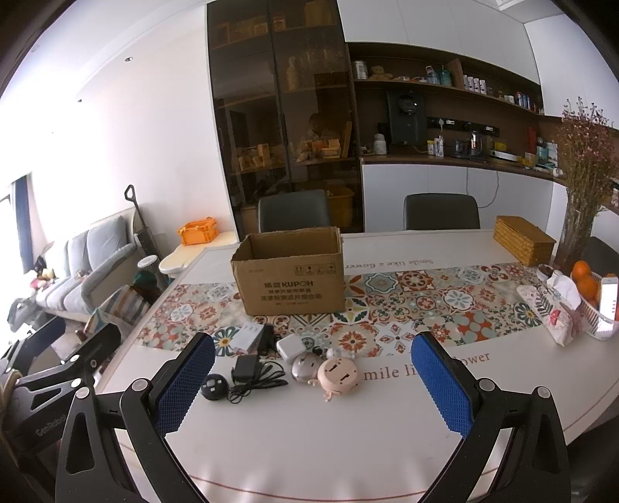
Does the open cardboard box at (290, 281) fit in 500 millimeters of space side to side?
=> yes
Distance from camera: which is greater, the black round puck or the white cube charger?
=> the white cube charger
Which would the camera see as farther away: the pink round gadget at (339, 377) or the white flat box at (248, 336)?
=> the white flat box
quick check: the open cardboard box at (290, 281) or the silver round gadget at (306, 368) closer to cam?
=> the silver round gadget
